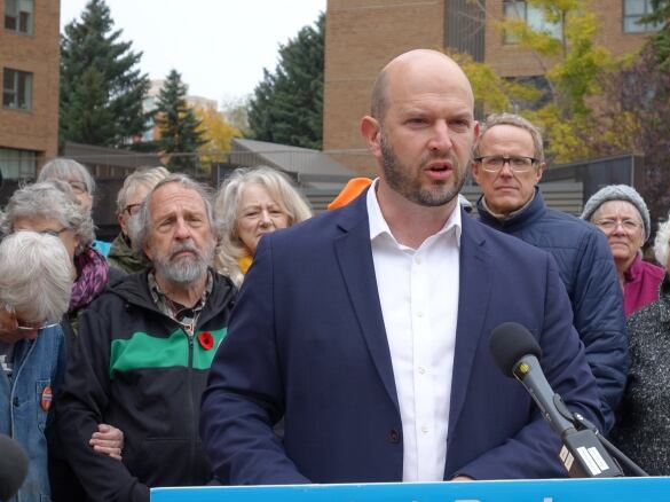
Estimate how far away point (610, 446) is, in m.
2.82
